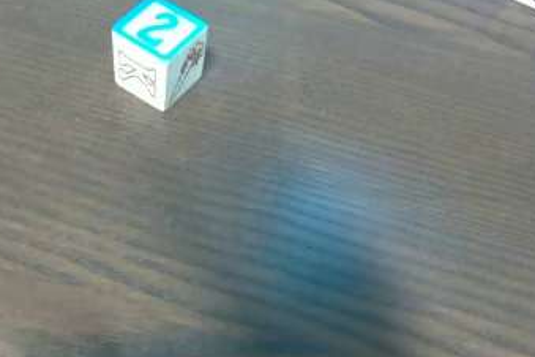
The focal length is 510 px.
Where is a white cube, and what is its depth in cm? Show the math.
Position in the image: (158, 35)
Endpoints: (115, 24), (199, 76)
Size in the image = √((199 − 115)² + (76 − 24)²) = 99 px
Real size ≈ 4.3 cm
Depth = focal length × real size / size in the image = 510 × 4.3 / 99 = 22.2 cm
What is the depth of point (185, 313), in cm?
18.8
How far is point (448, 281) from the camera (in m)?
0.204
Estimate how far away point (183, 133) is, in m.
0.224
